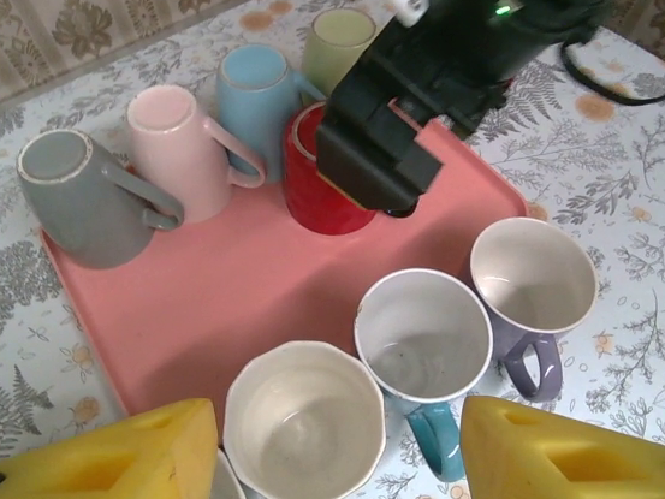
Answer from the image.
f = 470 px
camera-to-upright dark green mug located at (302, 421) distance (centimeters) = 34.4
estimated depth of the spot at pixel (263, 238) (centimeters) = 41.8
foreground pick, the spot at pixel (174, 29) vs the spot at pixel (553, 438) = spot at pixel (553, 438)
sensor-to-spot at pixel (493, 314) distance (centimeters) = 30.2
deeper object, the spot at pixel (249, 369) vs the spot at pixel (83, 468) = spot at pixel (249, 369)
